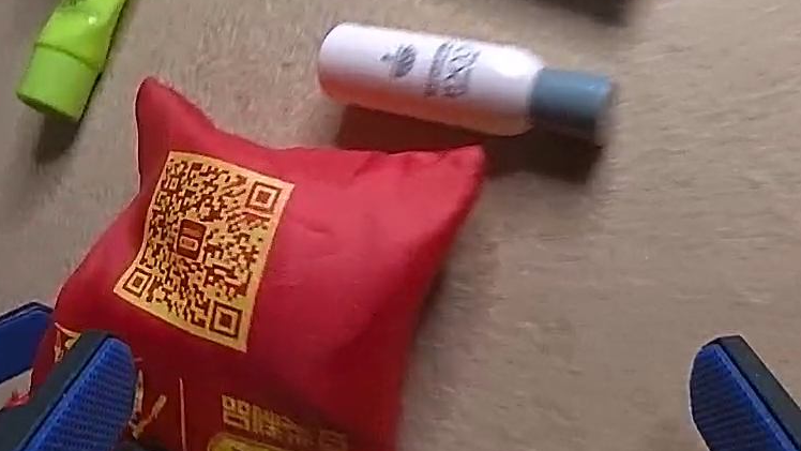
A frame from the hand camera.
The distance from the bag at (257, 315) to the pink bottle at (461, 79) is 6.8 centimetres.
Of the bag and the pink bottle, the shallower in depth is the bag.
Measured across, the pink bottle comes to 2.0 centimetres.
